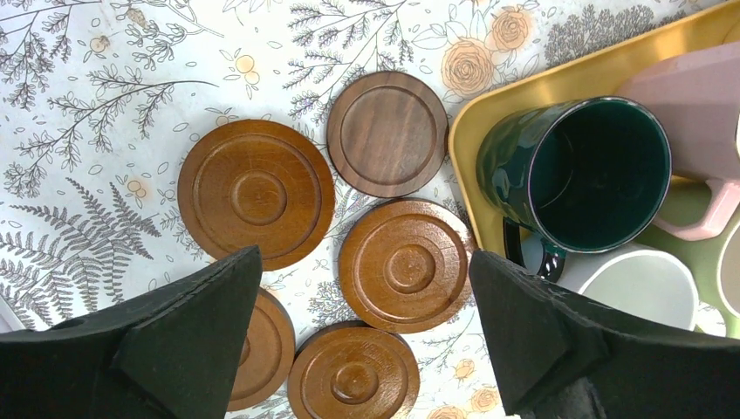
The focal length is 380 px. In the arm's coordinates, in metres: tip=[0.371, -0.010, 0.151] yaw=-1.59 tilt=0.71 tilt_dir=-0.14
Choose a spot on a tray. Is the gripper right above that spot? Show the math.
Tray: at (708, 30)
Going straight down, the gripper lands at: (349, 207)
Gap right in the image ≈ 0.272 m
Gap up in the image ≈ 0.134 m
Image right, in the arm's axes = (cos(yaw), sin(yaw)) = (cos(-1.59), sin(-1.59)) = (-0.019, -1.000)
Image up, in the arm's axes = (-sin(yaw), cos(yaw)) = (1.000, -0.019)
Move = gap right × image right + gap up × image up = 0.272 × (-0.019, -1.000) + 0.134 × (1.000, -0.019) = (0.129, -0.275) m
Target = tip + move = (0.371, -0.010) + (0.129, -0.275) = (0.500, -0.285) m
Length of the move = √(0.129² + (-0.275)²) = 0.304 m
Lined up (within 0.02 m)? 0.304 ≥ 0.02, so no
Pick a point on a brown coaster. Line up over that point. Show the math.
Brown coaster: at (387, 127)
Going straight down, the gripper lands at: (349, 207)
Gap right in the image ≈ 0.027 m
Gap up in the image ≈ 0.060 m
Image right, in the arm's axes = (cos(yaw), sin(yaw)) = (cos(-1.59), sin(-1.59)) = (-0.019, -1.000)
Image up, in the arm's axes = (-sin(yaw), cos(yaw)) = (1.000, -0.019)
Move = gap right × image right + gap up × image up = 0.027 × (-0.019, -1.000) + 0.060 × (1.000, -0.019) = (0.059, -0.028) m
Target = tip + move = (0.371, -0.010) + (0.059, -0.028) = (0.430, -0.038) m
Length of the move = √(0.059² + (-0.028)²) = 0.065 m
Already lined up (within 0.02 m)? 0.065 ≥ 0.02, so no
